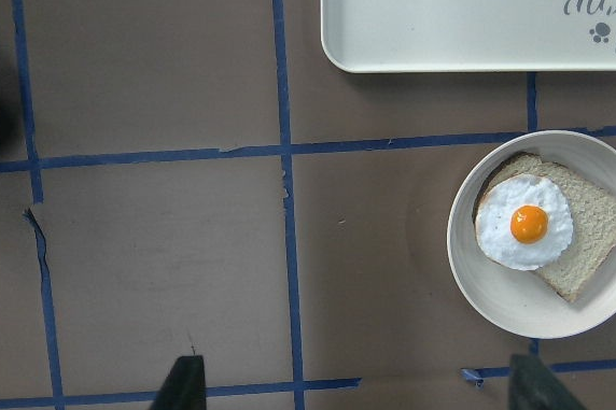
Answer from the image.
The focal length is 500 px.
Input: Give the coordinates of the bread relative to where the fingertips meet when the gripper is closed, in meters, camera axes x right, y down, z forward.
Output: (0.261, -0.029, 0.314)
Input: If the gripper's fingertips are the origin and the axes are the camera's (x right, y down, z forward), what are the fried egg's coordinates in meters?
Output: (0.179, -0.024, 0.297)
